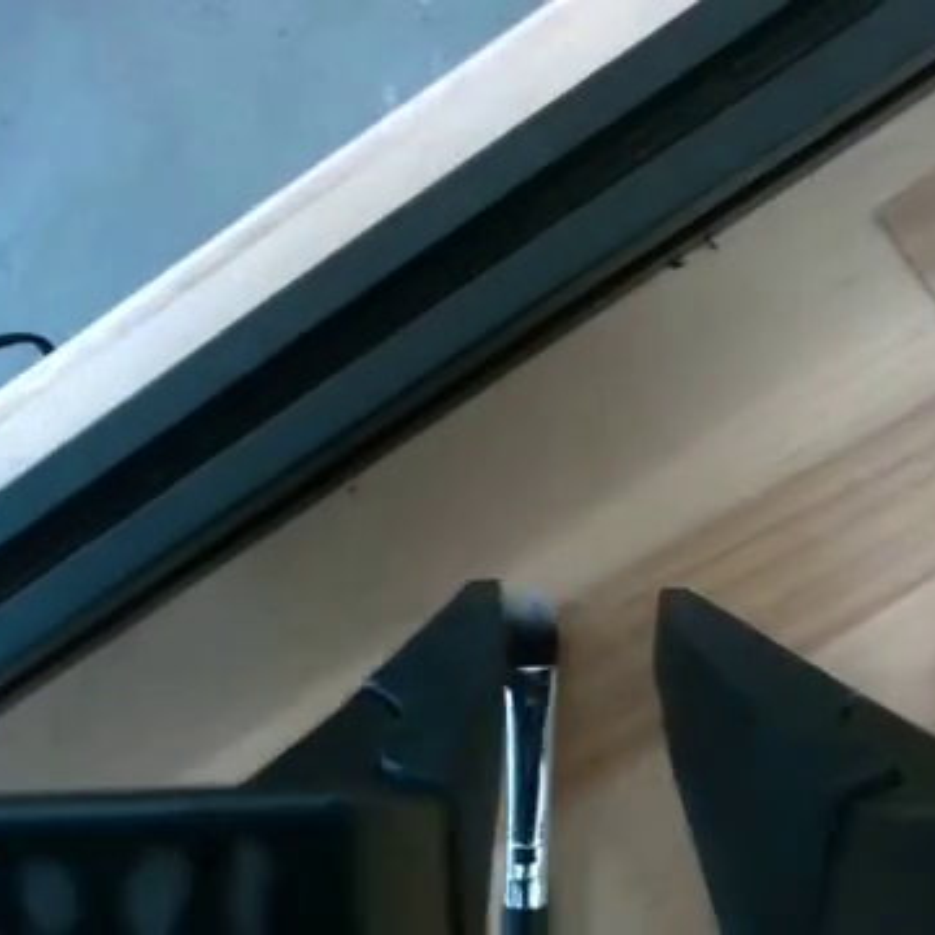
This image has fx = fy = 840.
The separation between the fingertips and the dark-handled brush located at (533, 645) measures 0.8 centimeters.
